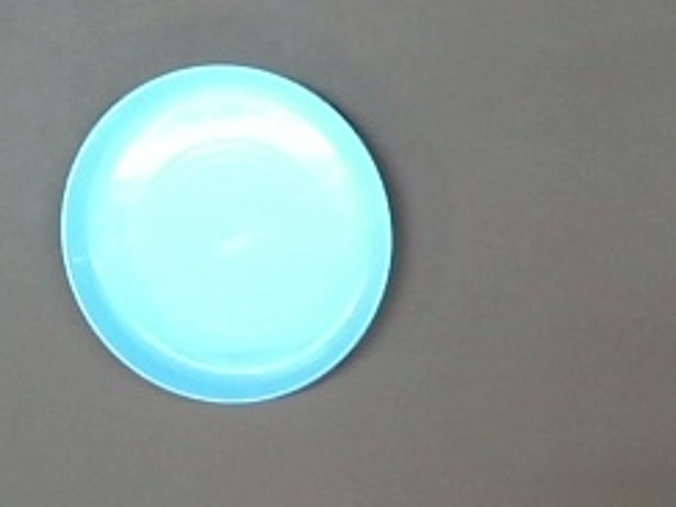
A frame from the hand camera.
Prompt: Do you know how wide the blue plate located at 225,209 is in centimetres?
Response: 18.5 centimetres

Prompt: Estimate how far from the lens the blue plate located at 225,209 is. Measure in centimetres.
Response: 60.4 centimetres

